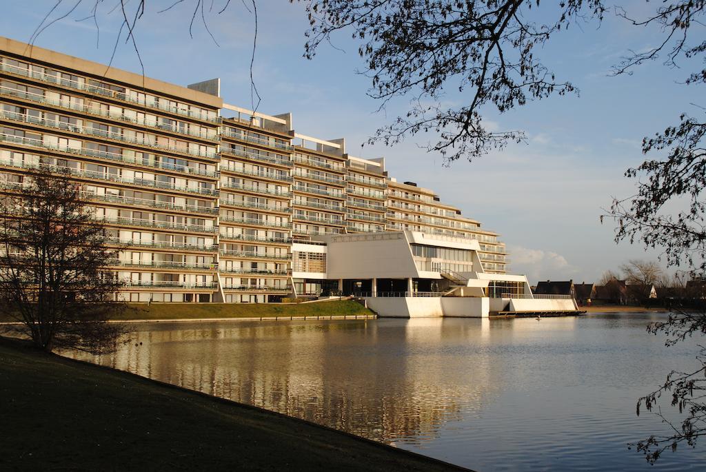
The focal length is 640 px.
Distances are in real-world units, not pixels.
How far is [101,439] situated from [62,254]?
1692 centimetres

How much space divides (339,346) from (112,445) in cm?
3501

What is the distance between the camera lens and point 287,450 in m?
11.3

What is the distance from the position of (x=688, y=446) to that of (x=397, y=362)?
1941 centimetres

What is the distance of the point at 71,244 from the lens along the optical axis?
25.3 metres

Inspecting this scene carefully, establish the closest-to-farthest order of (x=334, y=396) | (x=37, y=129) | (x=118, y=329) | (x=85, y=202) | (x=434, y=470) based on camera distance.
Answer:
(x=434, y=470) < (x=334, y=396) < (x=118, y=329) < (x=85, y=202) < (x=37, y=129)

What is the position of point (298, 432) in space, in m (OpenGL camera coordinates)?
(-1.19, -4.28, -13.87)

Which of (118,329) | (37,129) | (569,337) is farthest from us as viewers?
(37,129)

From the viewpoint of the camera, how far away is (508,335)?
58.8 meters

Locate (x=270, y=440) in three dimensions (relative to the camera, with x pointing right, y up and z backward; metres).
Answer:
(-1.55, -3.84, -11.95)

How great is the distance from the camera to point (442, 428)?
17516mm

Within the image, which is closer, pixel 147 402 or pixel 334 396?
pixel 147 402

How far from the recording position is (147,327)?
60.5 m

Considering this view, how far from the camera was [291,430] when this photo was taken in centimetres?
1406

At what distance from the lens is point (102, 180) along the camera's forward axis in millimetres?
78188

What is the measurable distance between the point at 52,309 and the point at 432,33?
21155 millimetres

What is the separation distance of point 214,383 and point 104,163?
201 ft

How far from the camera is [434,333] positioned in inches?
2376

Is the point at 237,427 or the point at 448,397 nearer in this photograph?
the point at 237,427

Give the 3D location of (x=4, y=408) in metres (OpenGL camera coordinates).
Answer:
(-6.00, -2.97, -10.97)

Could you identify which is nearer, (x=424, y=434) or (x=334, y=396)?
(x=424, y=434)

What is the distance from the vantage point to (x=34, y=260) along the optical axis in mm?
24953

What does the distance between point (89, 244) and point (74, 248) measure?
149cm
